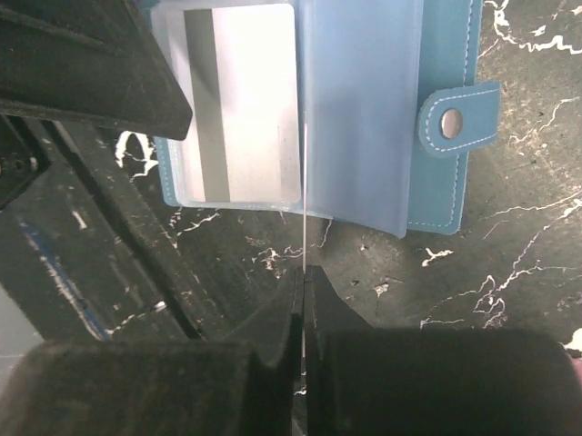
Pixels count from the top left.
Input: Using depth, how far is pixel (50, 296) from pixel (283, 169)? Measure in m.
Output: Around 0.216 metres
Input: Which is closer to the camera if you compare pixel (50, 296) and pixel (367, 219)?
Output: Pixel (367, 219)
Input: At what distance from the camera does pixel (393, 56) appear? Measure in m.
Output: Around 0.139 metres
Input: Is pixel (485, 72) more remote from the camera than pixel (431, 282)? True or false?
Output: False
Input: What's the distance to pixel (80, 101) from the camera position? Measure in m.
Output: Around 0.123 metres
Input: Need depth of pixel (283, 169) from the camera. Measure in m.
Output: Around 0.184 metres
